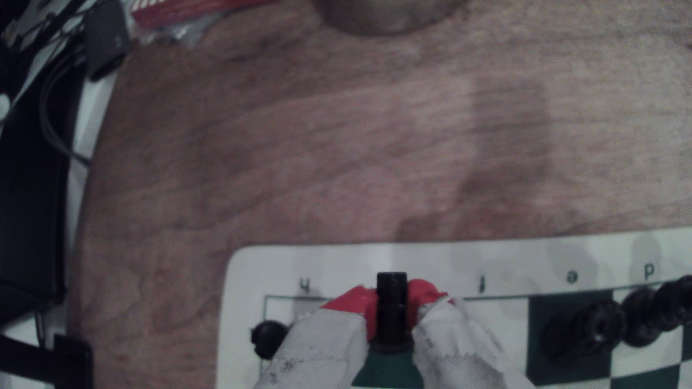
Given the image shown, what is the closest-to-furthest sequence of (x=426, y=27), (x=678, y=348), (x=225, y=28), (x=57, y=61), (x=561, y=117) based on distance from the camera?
(x=678, y=348), (x=561, y=117), (x=426, y=27), (x=225, y=28), (x=57, y=61)

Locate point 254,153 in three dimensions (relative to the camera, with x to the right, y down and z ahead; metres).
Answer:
(-0.055, -0.025, 0.220)

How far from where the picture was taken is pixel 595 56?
183mm

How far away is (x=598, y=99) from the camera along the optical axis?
6.92 inches

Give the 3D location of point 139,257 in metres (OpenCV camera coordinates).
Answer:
(-0.127, 0.031, 0.222)

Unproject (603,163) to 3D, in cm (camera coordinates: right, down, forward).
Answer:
(10.4, -1.7, 16.6)

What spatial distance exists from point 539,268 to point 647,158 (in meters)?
0.074

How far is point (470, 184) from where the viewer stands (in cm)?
18.2

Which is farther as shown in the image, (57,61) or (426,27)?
(57,61)

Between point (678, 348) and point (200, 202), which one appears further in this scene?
point (200, 202)

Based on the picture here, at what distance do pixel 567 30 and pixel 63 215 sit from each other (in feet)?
1.190

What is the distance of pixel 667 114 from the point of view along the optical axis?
162 mm

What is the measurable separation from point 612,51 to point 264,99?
0.620 ft

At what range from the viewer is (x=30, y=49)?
0.441m

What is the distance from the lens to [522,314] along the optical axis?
0.517 feet

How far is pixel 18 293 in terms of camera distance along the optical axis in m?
0.186

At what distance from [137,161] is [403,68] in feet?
0.563

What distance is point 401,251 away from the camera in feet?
0.591

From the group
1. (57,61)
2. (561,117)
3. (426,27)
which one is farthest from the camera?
(57,61)

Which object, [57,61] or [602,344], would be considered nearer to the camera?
[602,344]

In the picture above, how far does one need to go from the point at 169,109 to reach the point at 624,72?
26.6 centimetres

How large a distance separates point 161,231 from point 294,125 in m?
0.095

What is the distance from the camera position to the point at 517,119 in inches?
7.28
